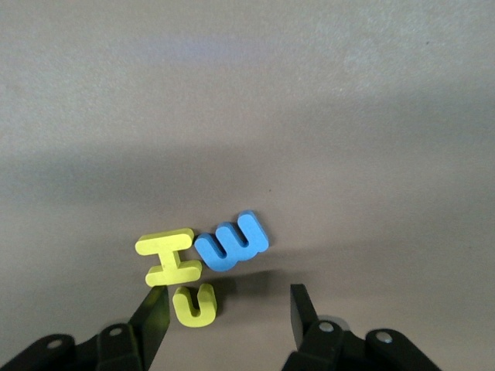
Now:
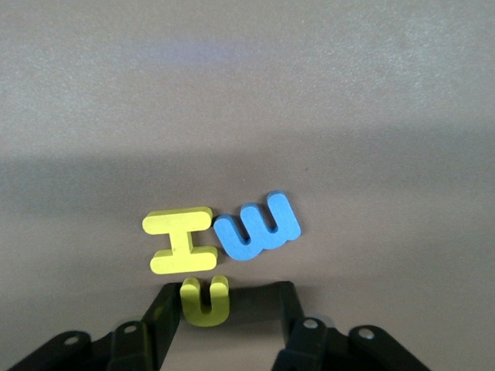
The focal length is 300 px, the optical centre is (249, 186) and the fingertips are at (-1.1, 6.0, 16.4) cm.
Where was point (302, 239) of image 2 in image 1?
[271, 249]
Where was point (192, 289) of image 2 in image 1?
[182, 298]
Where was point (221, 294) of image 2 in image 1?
[207, 301]
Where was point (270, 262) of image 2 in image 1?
[247, 270]
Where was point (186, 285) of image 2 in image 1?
[177, 294]
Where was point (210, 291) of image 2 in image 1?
[198, 298]
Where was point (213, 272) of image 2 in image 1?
[199, 281]
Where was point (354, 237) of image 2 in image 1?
[318, 244]
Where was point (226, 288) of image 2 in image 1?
[212, 296]
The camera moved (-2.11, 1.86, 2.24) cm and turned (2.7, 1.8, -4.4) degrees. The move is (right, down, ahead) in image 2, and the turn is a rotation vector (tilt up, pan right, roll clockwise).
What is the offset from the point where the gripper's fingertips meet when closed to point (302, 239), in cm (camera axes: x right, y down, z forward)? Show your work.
In image 1: (271, 249)
Lens distortion: small
Corrected for the turn = (271, 249) rotated by (-2.7, -1.8, 4.4) degrees = (256, 265)
Parallax in x = 256 - 302 = -46 px
Pixels from centre = 256 - 249 = 7 px
Depth = (focal length · move right - pixels from centre · move ahead) / parallax = (300 · (-2.11) - 7 · 2.24) / (-46) = (-633 - 15.68) / (-46) = -648.68 / (-46) = 14.1 cm
Right of the camera = (x - centre x) · depth / focal length = (302 - 249) · 14.1 / 300 = 2.5 cm
Down from the camera = (y - centre y) · depth / focal length = (239 - 186) · 14.1 / 300 = 2.5 cm
Offset = (right, down, depth) - fingertips = (2.5, 2.5, 14.1) - (-1.1, 6.0, 16.4) = (3.6, -3.5, -2.3) cm
Between the fingers? no
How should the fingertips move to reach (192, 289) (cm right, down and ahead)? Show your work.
In image 1: (182, 298)
Lens distortion: small
Corrected for the turn = (182, 298) rotated by (-2.7, -1.8, 4.4) degrees = (161, 309)
Parallax in x = 161 - 192 = -31 px
Pixels from centre = 161 - 249 = -88 px
Depth = (focal length · move right - pixels from centre · move ahead) / parallax = (300 · (-2.11) - (-88) · 2.24) / (-31) = (-633 - (-197.12)) / (-31) = -435.88 / (-31) = 14.1 cm
Right of the camera = (x - centre x) · depth / focal length = (192 - 249) · 14.1 / 300 = -2.7 cm
Down from the camera = (y - centre y) · depth / focal length = (289 - 186) · 14.1 / 300 = 4.8 cm
Offset = (right, down, depth) - fingertips = (-2.7, 4.8, 14.1) - (-1.1, 6.0, 16.4) = (-1.6, -1.2, -2.3) cm
Between the fingers? maybe
